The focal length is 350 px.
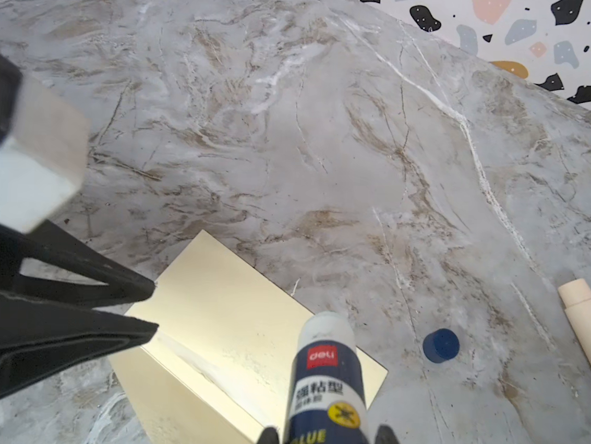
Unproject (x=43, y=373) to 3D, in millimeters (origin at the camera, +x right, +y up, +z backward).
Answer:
(-116, -66, -171)

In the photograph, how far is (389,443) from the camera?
0.259 feet

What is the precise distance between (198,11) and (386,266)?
0.406 metres

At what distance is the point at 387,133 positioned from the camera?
1.374 feet

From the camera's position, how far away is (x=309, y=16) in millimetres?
504

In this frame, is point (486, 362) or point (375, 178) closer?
point (486, 362)

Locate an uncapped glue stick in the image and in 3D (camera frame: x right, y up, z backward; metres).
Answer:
(327, 400), at (0.009, -0.047, -0.094)

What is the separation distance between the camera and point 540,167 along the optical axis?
15.74 inches

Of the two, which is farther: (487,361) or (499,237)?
(499,237)

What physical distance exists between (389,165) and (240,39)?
253 mm

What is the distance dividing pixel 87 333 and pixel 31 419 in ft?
0.665

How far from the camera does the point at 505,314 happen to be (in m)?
0.324

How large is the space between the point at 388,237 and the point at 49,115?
0.306 meters

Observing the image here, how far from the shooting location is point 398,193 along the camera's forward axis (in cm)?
38.3

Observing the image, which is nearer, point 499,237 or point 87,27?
point 499,237

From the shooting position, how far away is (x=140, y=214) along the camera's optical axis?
369mm

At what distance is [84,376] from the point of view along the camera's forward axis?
304mm

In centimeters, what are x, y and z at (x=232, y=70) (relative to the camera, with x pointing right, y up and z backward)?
(-7.5, 17.4, -45.7)
